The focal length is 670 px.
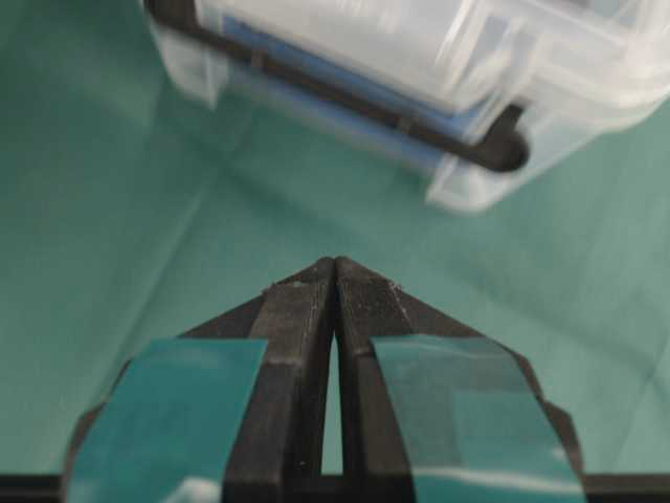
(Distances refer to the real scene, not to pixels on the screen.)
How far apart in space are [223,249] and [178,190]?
0.124 ft

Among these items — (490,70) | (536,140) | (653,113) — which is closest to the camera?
(490,70)

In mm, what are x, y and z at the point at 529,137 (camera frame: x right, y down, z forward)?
(77, -41, 249)

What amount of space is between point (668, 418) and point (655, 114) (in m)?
0.17

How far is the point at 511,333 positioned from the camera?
0.34 metres

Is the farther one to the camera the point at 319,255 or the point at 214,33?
the point at 319,255

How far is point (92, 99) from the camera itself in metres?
0.34

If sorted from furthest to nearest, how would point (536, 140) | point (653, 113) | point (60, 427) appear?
point (653, 113) > point (60, 427) > point (536, 140)

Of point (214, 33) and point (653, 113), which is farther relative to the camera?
point (653, 113)

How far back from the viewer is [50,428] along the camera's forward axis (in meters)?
0.31

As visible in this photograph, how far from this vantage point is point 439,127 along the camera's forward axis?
0.25 meters

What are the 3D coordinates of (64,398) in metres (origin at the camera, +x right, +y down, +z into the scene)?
(-0.122, 0.071, 0.312)

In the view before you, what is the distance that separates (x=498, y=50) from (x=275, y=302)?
0.12m

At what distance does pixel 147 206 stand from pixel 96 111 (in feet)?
0.18

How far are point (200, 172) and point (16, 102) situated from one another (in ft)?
0.32

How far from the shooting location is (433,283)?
34.0 centimetres

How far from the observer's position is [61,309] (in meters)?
0.32

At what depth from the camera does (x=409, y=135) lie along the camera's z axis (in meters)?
0.26

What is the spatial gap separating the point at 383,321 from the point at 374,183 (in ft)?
0.81

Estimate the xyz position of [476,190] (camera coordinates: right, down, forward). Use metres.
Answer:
(0.077, -0.029, 0.335)

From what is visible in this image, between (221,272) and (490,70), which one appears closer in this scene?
(490,70)

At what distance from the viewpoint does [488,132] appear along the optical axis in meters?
0.25

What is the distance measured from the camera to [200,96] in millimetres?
343
